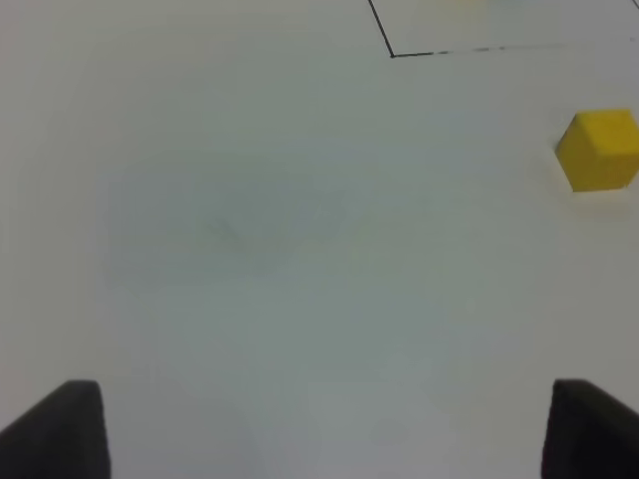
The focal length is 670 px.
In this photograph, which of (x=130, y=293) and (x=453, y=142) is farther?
(x=453, y=142)

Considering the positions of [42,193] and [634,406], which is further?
[42,193]

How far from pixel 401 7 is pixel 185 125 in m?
0.222

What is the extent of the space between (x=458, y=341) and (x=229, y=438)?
0.468 feet

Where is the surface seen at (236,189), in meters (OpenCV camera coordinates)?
(-0.055, -0.033, 0.441)

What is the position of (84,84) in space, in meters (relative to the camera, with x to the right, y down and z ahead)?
(-0.168, -0.111, 0.480)

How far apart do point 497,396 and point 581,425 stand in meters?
0.279

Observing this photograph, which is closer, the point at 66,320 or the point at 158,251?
the point at 66,320

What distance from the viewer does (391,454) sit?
1.152 feet

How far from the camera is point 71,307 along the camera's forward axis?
380 mm

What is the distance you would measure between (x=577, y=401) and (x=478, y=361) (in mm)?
284

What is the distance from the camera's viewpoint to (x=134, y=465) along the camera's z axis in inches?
13.19

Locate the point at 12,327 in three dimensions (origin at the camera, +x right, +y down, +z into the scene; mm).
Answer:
(-169, 48, 370)

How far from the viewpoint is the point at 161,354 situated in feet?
1.213

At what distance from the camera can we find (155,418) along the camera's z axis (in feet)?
1.146

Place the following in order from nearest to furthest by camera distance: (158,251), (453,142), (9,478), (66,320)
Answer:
(9,478) < (66,320) < (158,251) < (453,142)

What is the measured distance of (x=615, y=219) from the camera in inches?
18.01

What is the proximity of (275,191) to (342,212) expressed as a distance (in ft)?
0.154

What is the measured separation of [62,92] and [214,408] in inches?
10.22

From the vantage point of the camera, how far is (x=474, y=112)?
1.654ft

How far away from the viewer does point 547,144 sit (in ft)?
1.614

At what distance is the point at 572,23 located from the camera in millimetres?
575

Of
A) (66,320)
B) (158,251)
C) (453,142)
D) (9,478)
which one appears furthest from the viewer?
(453,142)
